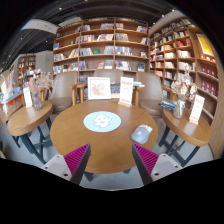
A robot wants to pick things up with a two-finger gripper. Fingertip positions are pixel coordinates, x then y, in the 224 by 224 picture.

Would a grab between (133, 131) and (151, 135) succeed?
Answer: Yes

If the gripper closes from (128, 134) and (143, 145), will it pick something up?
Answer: No

